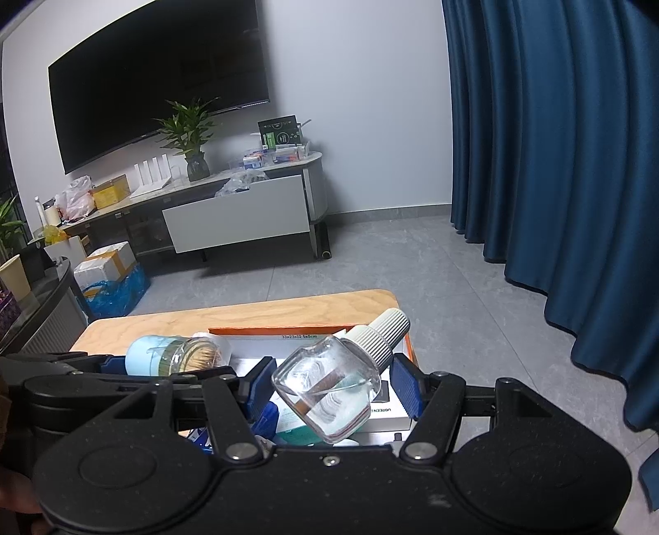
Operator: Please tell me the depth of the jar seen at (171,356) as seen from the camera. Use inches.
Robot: 5.8
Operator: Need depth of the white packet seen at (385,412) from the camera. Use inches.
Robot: 8.9
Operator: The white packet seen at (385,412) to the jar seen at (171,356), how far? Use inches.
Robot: 6.4
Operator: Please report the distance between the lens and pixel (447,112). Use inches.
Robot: 50.6
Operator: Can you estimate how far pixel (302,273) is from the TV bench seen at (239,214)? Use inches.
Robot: 13.6
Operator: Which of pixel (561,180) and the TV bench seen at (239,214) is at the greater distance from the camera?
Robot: TV bench seen at (239,214)
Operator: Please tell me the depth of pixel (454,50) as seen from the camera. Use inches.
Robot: 37.4
